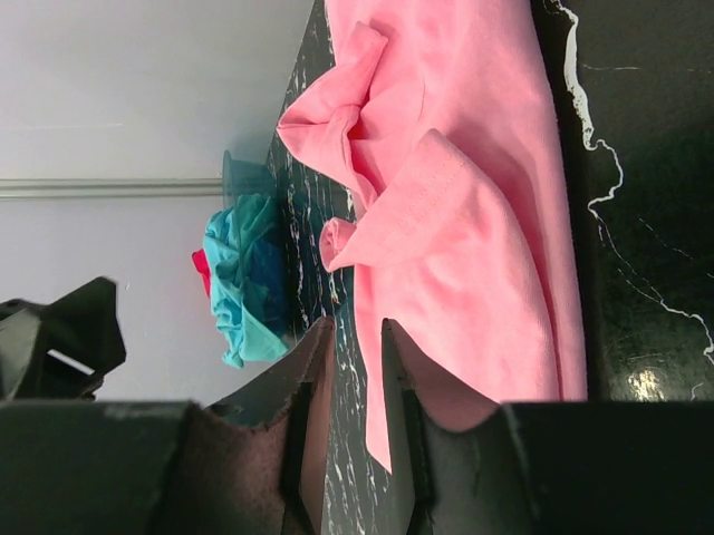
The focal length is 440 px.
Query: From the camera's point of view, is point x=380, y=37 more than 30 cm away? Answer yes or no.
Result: No
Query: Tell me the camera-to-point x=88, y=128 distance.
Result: 64 cm
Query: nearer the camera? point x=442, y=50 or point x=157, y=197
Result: Point x=442, y=50
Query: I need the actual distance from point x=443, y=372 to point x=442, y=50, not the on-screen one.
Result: 19 cm
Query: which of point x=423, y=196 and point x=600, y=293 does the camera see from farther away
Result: Point x=423, y=196
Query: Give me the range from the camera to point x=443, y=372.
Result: 10 cm
